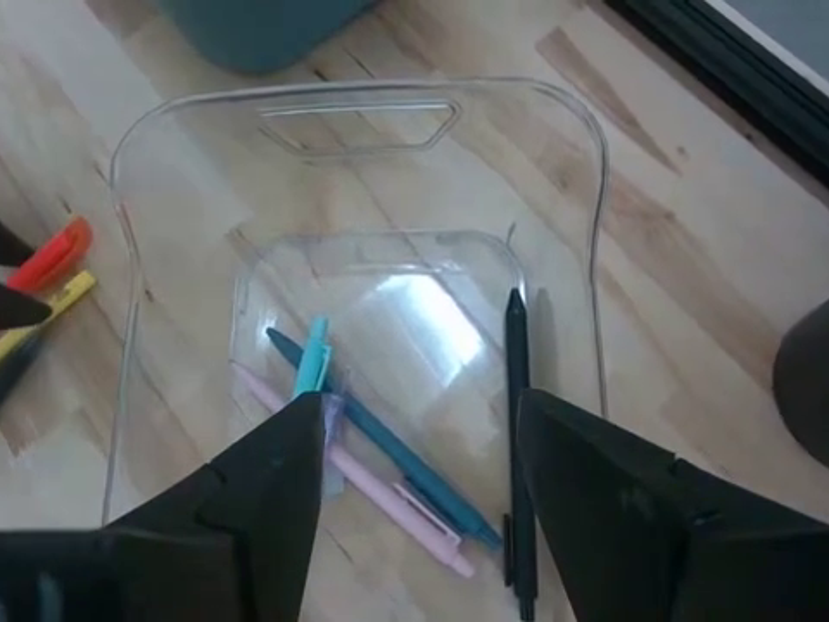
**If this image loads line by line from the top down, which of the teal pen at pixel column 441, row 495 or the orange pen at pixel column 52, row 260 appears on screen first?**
the orange pen

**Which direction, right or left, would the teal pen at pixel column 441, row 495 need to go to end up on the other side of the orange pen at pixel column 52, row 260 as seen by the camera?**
left

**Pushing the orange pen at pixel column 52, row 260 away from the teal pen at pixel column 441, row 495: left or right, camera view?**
left

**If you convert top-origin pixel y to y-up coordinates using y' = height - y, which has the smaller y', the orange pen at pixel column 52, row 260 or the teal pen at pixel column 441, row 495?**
the teal pen

